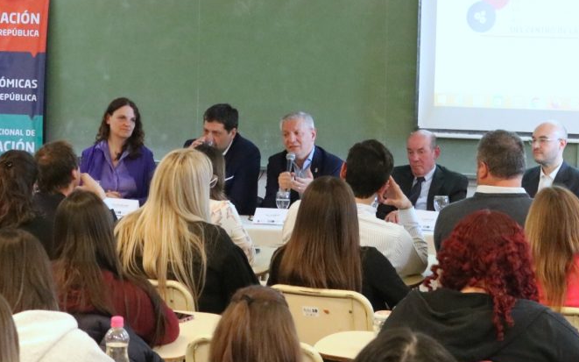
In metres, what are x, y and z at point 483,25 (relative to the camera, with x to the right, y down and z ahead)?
(1.31, -1.05, 7.14)

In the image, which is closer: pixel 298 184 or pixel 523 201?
pixel 523 201

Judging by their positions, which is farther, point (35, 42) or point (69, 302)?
point (35, 42)

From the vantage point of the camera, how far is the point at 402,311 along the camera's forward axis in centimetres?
288

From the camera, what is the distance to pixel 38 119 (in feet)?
26.2

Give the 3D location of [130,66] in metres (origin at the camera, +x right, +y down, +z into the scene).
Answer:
(-1.19, -0.86, 7.91)

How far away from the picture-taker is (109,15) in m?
7.90

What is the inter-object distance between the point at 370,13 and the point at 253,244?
2467 millimetres

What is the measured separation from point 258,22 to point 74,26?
144 cm

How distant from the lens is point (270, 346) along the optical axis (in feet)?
6.92

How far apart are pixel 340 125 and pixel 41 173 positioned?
312 cm

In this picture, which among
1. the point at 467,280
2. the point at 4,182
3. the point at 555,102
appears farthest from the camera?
the point at 555,102

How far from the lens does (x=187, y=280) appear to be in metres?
4.11

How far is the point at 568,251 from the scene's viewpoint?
3553 mm

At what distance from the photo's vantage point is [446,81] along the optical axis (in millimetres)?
7269

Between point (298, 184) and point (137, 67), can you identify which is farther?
point (137, 67)

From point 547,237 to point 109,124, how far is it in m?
3.87

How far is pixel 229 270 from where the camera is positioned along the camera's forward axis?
4.16m

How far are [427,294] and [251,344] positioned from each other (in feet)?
2.97

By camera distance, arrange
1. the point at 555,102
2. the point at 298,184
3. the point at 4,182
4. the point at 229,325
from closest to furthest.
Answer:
the point at 229,325 < the point at 4,182 < the point at 298,184 < the point at 555,102

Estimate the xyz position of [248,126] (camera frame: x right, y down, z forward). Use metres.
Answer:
(-0.30, -0.40, 7.71)

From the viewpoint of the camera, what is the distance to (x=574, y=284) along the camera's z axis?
3.56 meters

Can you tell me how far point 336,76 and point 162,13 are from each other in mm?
1393
